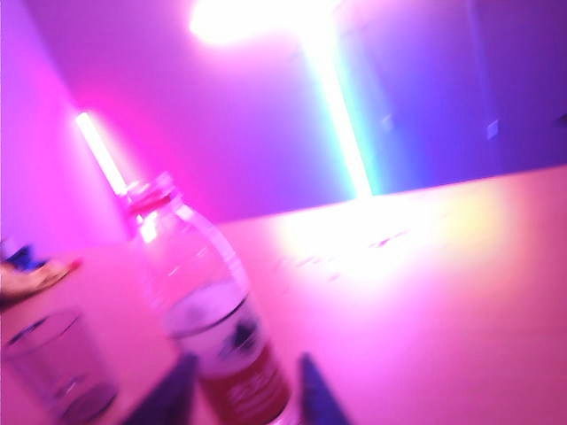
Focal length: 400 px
> Which is further into the scene, the surface at (512,74) or the surface at (55,235)?
the surface at (55,235)
> Say which is nearer to the lens: the surface at (101,19) or the surface at (454,116).
the surface at (454,116)
> The surface at (101,19) and the surface at (251,49): distance?
0.87 m
